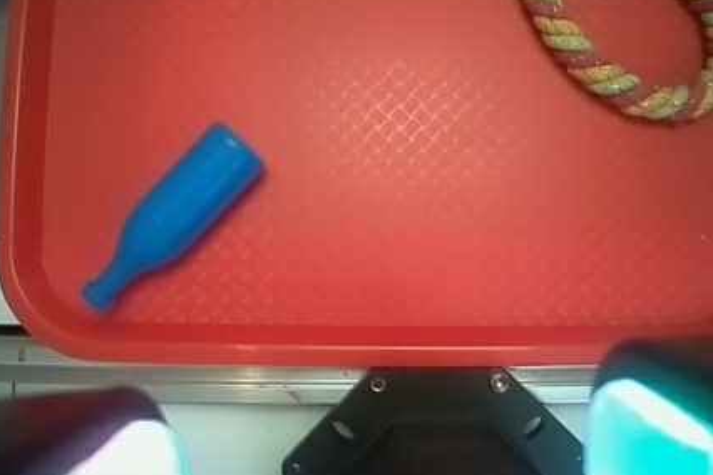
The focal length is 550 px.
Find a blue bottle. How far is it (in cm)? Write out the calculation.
Location: (176, 214)
Edges: (86, 301), (243, 144)
Apparent size = √((243 - 86)² + (301 - 144)²) = 222 px
Physical size ≈ 11.6 cm
Distance = focal length × physical size / apparent size = 550 × 11.6 / 222 = 28.7 cm
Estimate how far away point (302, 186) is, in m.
0.297
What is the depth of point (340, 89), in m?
0.299
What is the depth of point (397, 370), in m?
0.283
